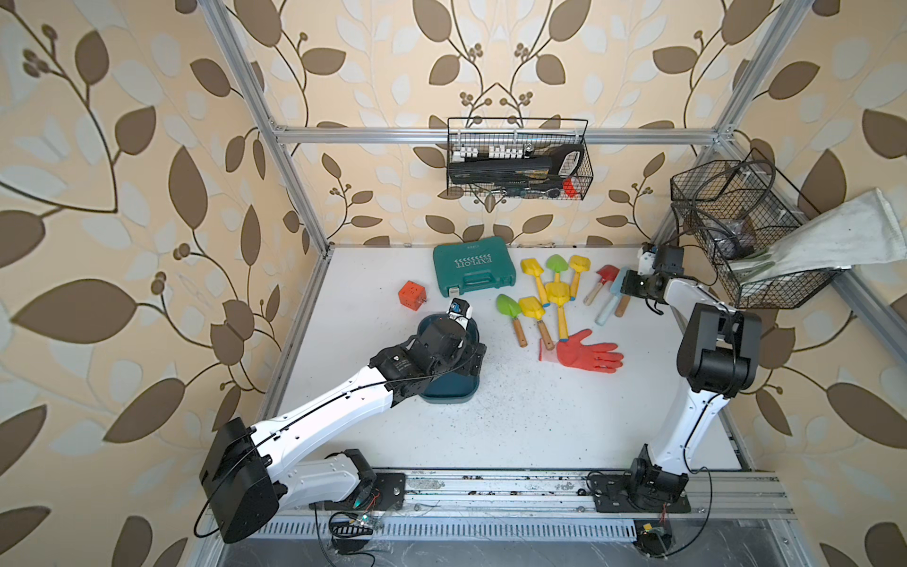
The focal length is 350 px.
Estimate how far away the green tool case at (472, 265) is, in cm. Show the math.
Opposite edges: (435, 271), (510, 259)
Physical span ≈ 25.0 cm
Span in pixels = √((510 − 435)² + (271 − 259)²) = 76 px
Distance = focal length × physical span / span in pixels = 350 × 25.0 / 76 = 115.1 cm
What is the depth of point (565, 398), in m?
0.895
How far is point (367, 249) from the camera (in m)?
1.251
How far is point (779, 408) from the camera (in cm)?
77.7
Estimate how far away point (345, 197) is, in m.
1.114
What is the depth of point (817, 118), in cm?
68.4
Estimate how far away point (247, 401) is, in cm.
85.9
